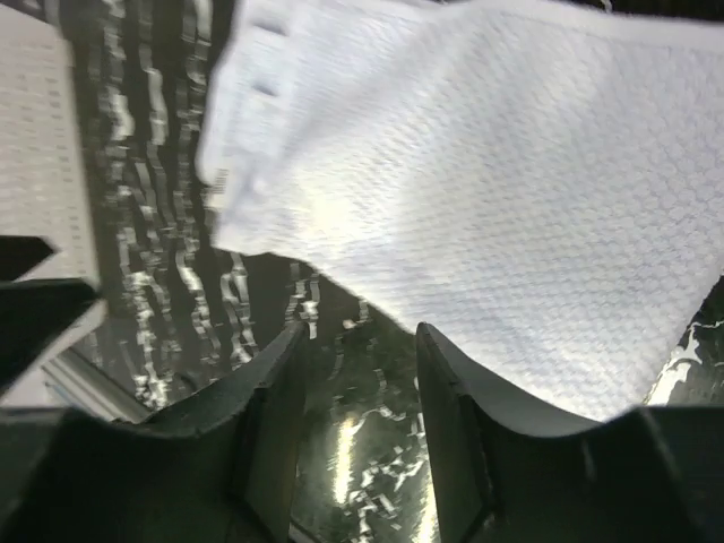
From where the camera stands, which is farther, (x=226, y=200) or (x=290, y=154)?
(x=226, y=200)

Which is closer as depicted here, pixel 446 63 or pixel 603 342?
pixel 603 342

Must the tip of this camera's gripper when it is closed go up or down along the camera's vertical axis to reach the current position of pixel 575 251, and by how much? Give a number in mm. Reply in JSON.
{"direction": "up", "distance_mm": 29}

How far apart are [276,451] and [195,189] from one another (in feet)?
0.88

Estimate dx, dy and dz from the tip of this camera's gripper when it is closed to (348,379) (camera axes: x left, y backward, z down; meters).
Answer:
(0.009, -0.130, 0.046)

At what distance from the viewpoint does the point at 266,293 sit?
0.30m

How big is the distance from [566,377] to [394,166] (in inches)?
4.60

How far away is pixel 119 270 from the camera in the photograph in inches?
16.56

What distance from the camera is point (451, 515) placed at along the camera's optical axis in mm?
89

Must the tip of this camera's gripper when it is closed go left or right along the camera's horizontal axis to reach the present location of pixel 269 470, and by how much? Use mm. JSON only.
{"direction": "left", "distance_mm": 18}

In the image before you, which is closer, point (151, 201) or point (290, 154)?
point (290, 154)

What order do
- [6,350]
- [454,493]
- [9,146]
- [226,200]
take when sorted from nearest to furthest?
[454,493] < [6,350] < [226,200] < [9,146]

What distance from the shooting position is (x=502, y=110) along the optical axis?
18.0 cm

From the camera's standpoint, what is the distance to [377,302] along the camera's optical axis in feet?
0.74

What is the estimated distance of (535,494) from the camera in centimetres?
5.4

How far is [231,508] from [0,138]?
0.41m

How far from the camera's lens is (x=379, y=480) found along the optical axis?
288 mm

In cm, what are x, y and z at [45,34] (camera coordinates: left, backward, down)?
(25.9, -35.5, -19.6)

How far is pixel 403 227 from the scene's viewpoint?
0.700 feet

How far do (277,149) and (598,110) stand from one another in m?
0.15

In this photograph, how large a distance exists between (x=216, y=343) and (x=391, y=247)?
0.668 ft

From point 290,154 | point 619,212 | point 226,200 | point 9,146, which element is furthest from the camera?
point 9,146

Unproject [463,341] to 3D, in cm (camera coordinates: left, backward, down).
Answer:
(-4.4, -20.1, 2.9)

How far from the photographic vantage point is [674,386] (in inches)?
6.87

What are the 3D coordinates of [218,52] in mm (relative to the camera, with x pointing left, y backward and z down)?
(91, -270, -138)

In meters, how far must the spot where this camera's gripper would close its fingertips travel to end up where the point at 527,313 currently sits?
0.08

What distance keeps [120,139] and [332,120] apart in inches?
9.23
